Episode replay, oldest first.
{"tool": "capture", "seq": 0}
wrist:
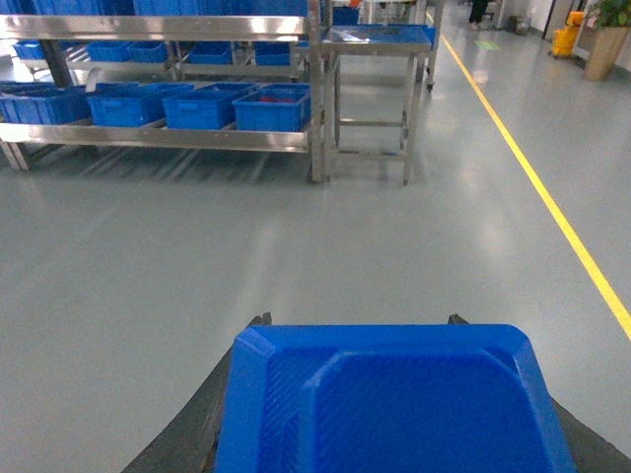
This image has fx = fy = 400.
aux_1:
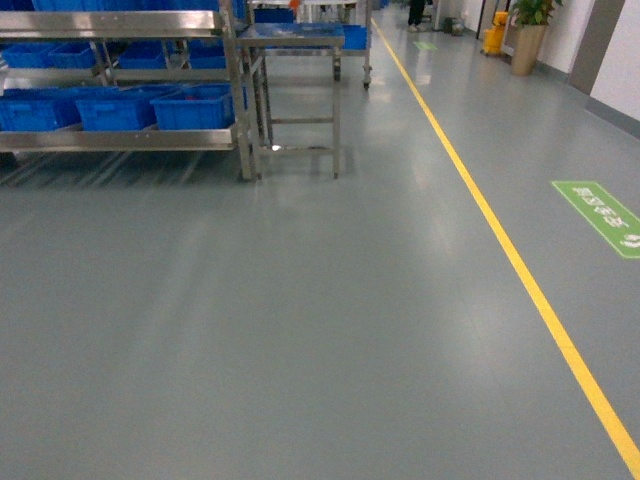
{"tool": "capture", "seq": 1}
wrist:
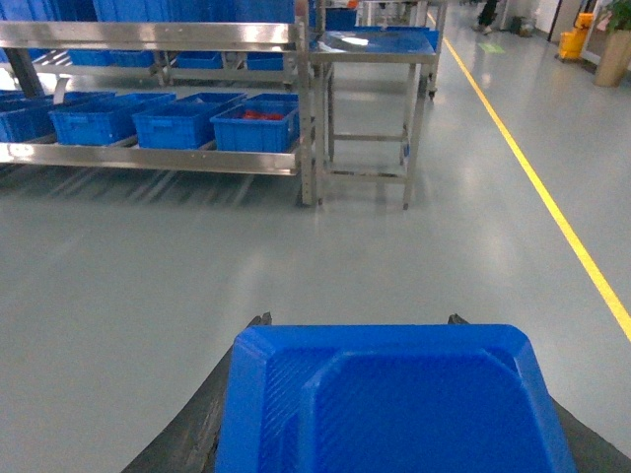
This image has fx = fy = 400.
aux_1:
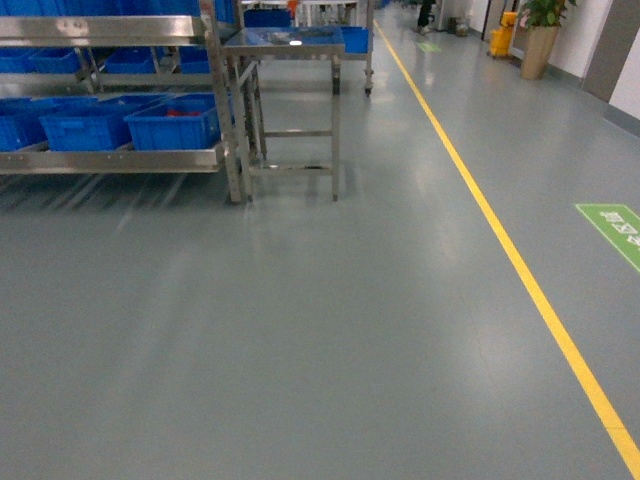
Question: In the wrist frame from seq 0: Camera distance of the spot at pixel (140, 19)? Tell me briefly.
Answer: 1.9 meters.

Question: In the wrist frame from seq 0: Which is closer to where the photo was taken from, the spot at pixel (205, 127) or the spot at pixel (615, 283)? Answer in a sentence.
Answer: It looks like the spot at pixel (615, 283) is nearer.

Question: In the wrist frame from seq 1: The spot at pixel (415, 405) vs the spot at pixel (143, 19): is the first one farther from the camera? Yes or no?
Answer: no

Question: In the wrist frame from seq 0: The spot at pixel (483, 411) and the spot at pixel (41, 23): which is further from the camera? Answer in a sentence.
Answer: That would be the spot at pixel (41, 23).

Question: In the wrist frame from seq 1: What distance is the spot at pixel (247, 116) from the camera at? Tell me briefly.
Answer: Somewhere near 2.2 meters.

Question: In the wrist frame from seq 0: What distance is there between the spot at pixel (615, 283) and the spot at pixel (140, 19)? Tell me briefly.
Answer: Straight line: 2.4 meters.

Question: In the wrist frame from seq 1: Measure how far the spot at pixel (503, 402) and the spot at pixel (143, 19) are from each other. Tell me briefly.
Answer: Straight line: 2.0 meters.

